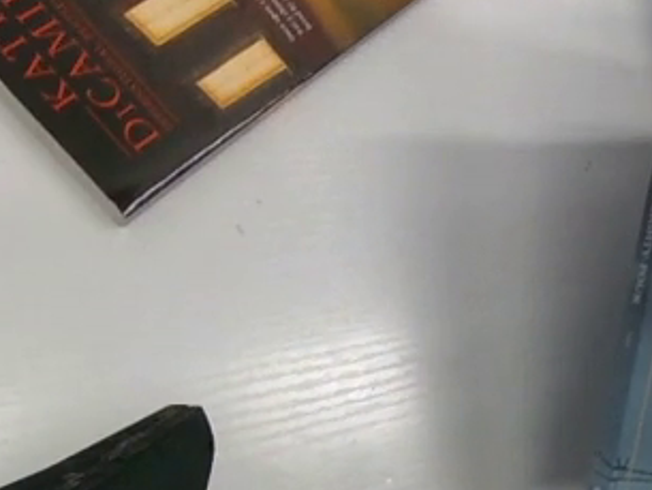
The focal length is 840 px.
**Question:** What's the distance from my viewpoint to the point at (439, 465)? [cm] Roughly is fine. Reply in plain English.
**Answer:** The camera depth at the point at (439, 465) is 35cm.

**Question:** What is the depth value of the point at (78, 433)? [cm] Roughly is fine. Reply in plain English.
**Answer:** The point at (78, 433) lies at roughly 32cm from the camera.

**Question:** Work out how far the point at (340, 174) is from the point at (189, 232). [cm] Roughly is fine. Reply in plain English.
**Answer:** A straight line from the point at (340, 174) to the point at (189, 232) would be 7cm long.

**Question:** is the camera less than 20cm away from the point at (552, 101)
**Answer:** no

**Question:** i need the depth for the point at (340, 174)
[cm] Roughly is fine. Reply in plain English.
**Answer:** Relative to the camera, the point at (340, 174) sits at a depth of 37cm.

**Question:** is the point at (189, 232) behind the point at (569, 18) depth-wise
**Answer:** no

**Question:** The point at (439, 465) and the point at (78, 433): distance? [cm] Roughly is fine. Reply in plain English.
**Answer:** From the point at (439, 465) to the point at (78, 433) it is 15cm.

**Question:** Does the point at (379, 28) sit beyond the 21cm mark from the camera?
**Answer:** yes

